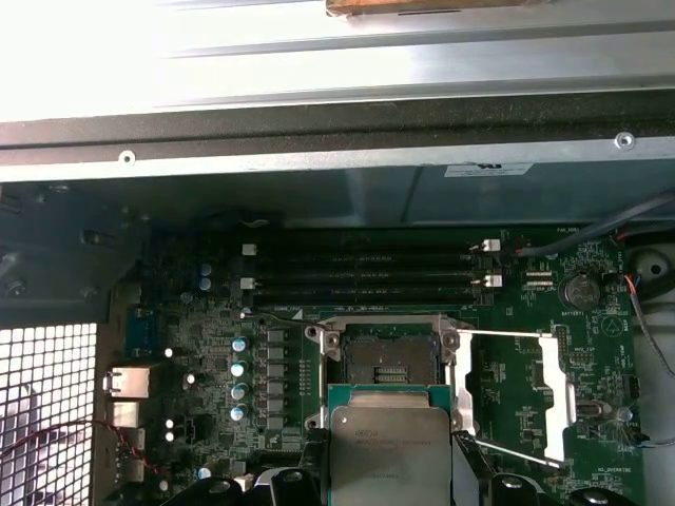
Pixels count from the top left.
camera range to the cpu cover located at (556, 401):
19.4 centimetres
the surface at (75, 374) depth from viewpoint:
21.7 centimetres
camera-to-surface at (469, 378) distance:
24.8 centimetres
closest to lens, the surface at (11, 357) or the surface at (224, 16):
The surface at (11, 357)
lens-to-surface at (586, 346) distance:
24.5 centimetres
